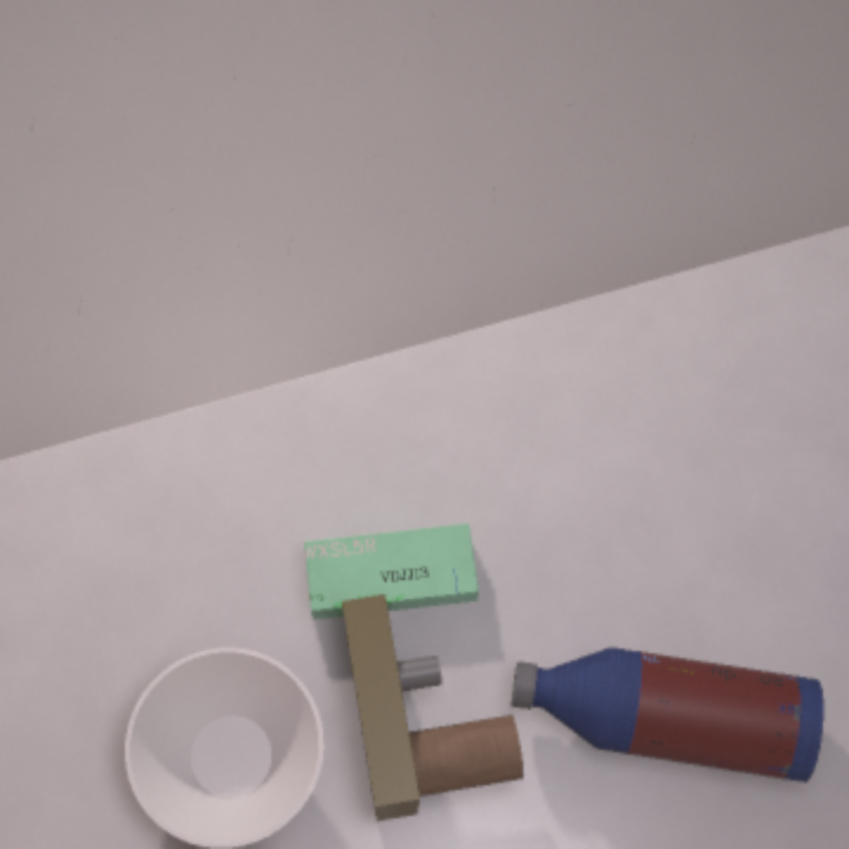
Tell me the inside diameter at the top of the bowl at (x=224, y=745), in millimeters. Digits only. 121
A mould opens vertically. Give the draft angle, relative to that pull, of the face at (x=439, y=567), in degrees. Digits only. 90
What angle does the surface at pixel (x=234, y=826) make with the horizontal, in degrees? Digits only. 54
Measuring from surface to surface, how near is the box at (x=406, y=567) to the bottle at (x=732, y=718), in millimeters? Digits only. 55
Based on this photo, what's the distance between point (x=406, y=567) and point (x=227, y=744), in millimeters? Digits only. 168
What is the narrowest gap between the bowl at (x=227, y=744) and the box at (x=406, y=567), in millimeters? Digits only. 50
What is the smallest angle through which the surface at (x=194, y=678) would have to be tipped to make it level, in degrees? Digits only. 54
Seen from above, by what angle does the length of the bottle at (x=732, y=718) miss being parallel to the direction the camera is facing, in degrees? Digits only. 84
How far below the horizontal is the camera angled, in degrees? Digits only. 70
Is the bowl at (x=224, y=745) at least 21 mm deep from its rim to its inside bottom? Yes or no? Yes
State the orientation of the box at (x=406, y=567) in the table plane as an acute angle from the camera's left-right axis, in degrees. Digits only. 7
